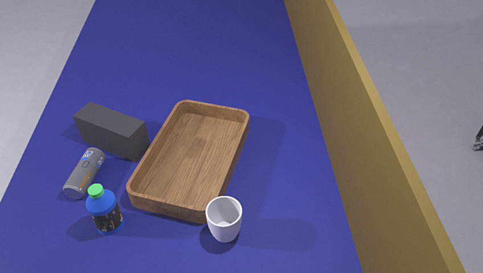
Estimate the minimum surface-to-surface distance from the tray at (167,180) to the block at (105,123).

2.7cm

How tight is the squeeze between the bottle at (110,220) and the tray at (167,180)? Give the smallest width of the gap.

3.5cm

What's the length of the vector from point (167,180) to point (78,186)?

21.1cm

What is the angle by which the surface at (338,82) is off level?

90°

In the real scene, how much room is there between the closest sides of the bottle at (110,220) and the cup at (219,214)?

20.1cm

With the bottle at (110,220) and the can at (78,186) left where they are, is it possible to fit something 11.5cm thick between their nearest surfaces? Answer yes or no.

no

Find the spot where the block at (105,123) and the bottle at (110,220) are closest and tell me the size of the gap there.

15.9cm

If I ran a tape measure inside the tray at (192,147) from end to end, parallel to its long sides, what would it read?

34.2cm

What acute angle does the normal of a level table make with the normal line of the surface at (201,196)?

0°

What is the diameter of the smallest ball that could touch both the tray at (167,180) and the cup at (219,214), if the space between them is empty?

0.5cm

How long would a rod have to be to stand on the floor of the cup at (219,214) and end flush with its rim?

8.1cm

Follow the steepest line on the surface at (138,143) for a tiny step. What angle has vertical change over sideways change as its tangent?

90°

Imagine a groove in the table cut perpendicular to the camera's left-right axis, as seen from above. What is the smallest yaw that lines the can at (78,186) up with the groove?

11°

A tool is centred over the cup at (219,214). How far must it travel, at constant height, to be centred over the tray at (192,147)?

23.4cm

